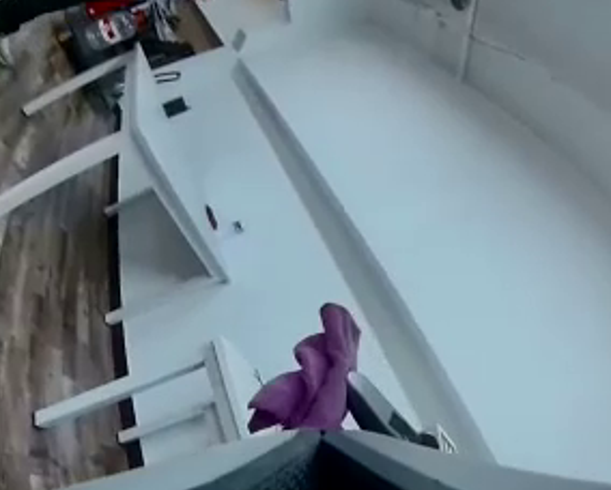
Estimate how far from the lens the spot at pixel 50,228 is.
The spot at pixel 50,228 sits about 4.6 feet away.
How much more depth does the spot at pixel 489,147 have than the spot at pixel 188,188?
By about 1.5 feet.
What is the depth value of the spot at pixel 528,460?
About 3.0 feet.
How far from the camera would you say the spot at pixel 332,207 is?
6.2 feet or so.
Please tell me whether the spot at pixel 257,293 or the spot at pixel 541,428 is farther from the camera.
The spot at pixel 257,293 is more distant.
How far are the spot at pixel 257,293 and the spot at pixel 489,147 from each other?
It's about 5.7 feet.
What distance is there between the spot at pixel 188,188 and the spot at pixel 528,460?
Estimated: 6.1 feet.
What distance separates the spot at pixel 50,228 from the spot at pixel 332,207?
Estimated: 5.0 feet.
